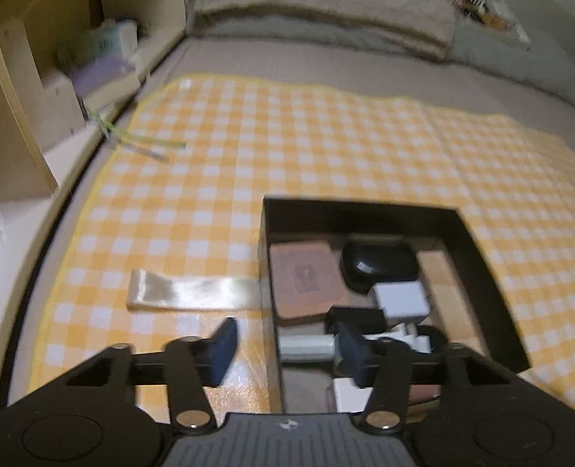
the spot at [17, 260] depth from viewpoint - 23 cm
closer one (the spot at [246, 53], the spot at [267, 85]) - The spot at [267, 85]
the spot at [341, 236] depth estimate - 30 cm
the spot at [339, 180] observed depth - 39 cm
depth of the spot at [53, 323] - 21 cm
